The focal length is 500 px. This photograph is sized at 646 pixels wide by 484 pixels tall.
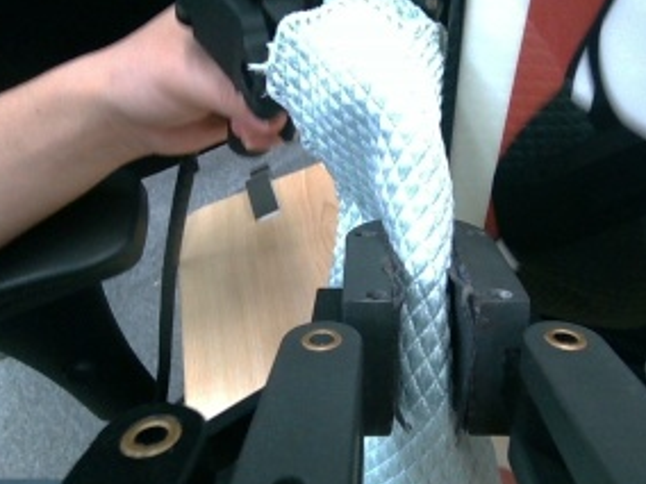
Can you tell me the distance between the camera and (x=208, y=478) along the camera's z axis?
0.197 ft

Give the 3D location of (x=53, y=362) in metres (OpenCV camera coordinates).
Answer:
(-0.199, 0.090, 0.390)

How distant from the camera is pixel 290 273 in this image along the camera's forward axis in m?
0.36

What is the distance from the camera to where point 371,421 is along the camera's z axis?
0.262 feet

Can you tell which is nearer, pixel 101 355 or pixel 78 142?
pixel 78 142

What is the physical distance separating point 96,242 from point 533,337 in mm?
280

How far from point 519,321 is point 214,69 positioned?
0.17 m

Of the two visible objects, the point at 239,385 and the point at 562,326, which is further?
the point at 239,385

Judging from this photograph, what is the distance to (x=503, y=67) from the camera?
0.11 meters

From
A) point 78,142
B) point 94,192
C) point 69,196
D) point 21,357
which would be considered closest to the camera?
point 78,142

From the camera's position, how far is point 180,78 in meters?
0.22

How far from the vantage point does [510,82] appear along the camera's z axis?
0.364 feet

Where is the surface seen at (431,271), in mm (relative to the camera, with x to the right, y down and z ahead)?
(19, 5, 85)

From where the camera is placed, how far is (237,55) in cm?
16.8

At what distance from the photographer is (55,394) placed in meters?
1.17

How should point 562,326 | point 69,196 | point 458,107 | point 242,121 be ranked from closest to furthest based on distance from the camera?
point 562,326
point 458,107
point 242,121
point 69,196

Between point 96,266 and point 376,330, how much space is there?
25.7 cm

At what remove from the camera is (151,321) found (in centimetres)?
121.1

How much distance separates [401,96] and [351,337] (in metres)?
0.04

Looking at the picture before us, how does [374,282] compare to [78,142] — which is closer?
[374,282]

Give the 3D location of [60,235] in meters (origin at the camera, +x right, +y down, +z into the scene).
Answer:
(-0.151, -0.004, 0.302)

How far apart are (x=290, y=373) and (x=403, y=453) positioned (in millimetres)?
35

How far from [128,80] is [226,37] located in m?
0.09
